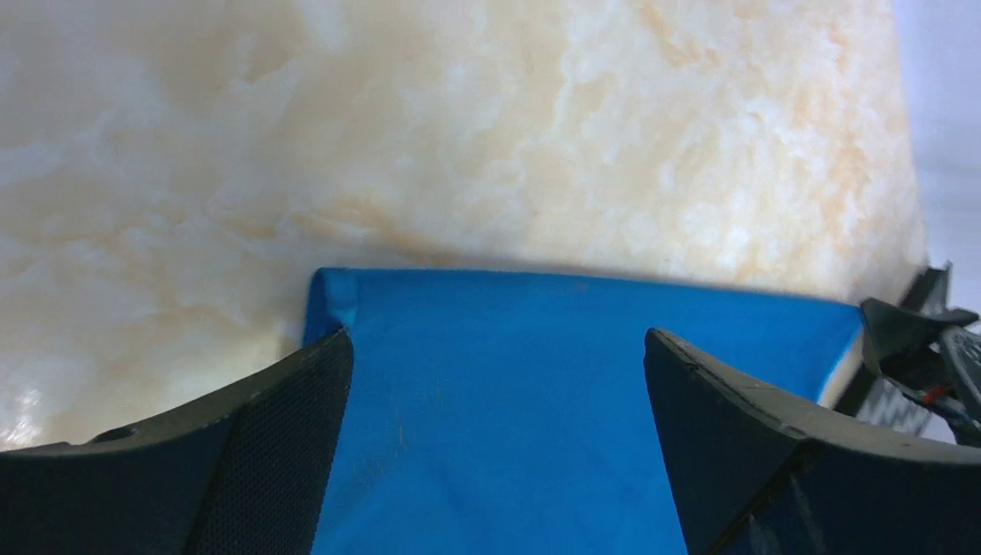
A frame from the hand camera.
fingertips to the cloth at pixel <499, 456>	103 millimetres.
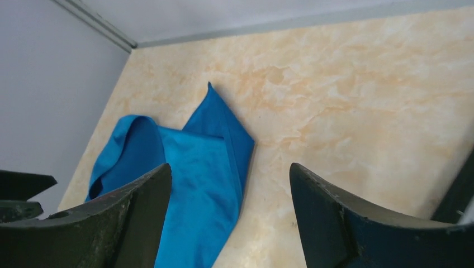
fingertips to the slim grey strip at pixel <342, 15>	287 millimetres.
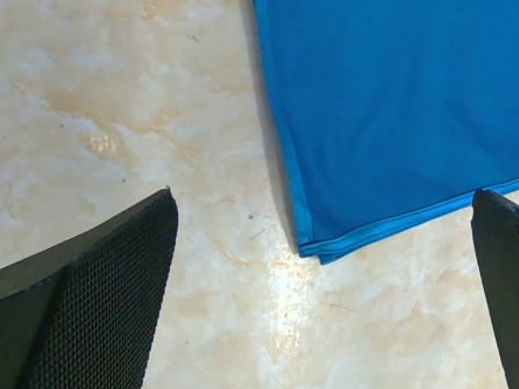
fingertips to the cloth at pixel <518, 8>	281 millimetres.
